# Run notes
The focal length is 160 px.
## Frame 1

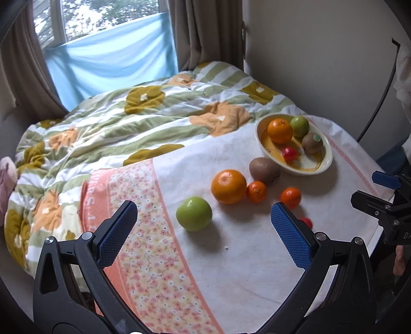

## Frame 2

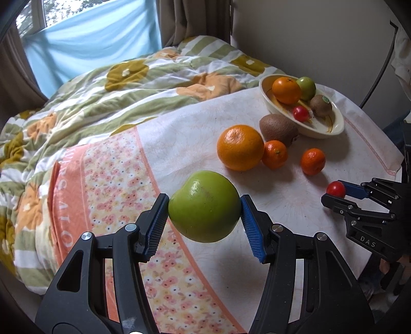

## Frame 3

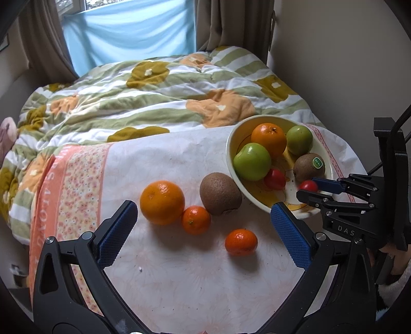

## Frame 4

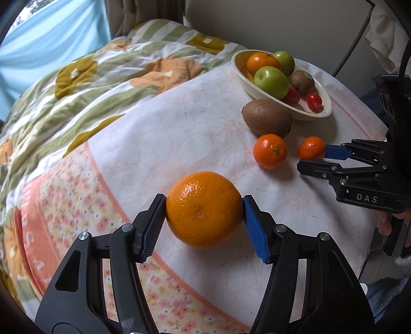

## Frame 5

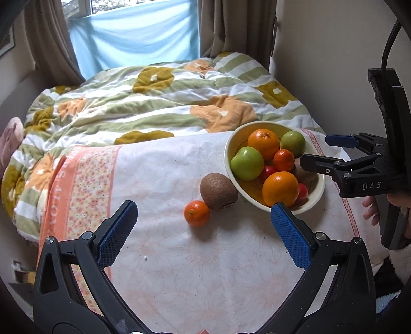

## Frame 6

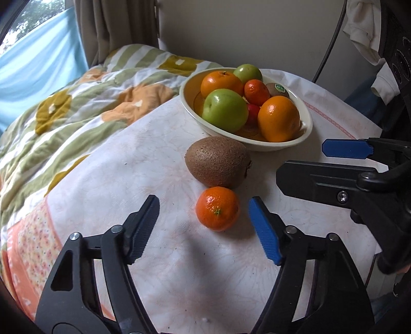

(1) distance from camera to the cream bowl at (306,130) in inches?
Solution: 6.8 inches
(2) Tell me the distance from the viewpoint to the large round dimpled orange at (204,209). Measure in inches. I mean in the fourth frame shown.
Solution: 3.7 inches
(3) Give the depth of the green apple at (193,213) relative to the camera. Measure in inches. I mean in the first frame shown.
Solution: 8.1 inches
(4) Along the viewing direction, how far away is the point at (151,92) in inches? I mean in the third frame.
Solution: 26.4 inches
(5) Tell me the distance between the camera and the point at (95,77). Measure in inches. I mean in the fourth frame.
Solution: 18.5 inches
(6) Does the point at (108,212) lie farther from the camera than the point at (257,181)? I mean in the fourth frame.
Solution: no
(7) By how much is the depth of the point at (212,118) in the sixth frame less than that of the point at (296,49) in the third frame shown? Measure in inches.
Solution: 23.0 inches
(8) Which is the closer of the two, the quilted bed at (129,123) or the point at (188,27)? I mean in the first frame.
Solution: the quilted bed at (129,123)
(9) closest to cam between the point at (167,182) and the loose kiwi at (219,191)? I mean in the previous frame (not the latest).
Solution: the loose kiwi at (219,191)
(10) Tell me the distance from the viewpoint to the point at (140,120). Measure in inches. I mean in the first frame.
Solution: 28.2 inches
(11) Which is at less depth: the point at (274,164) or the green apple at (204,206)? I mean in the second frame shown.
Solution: the green apple at (204,206)
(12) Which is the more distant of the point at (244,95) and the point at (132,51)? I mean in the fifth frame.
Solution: the point at (132,51)
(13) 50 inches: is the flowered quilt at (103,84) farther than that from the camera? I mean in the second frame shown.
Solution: no
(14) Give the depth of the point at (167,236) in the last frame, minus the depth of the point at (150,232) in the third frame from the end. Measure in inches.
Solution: 1.8 inches
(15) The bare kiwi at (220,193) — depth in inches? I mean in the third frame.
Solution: 7.4 inches
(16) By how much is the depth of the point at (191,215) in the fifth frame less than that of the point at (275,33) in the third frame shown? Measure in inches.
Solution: 26.2 inches
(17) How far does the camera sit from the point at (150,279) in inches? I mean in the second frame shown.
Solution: 4.8 inches
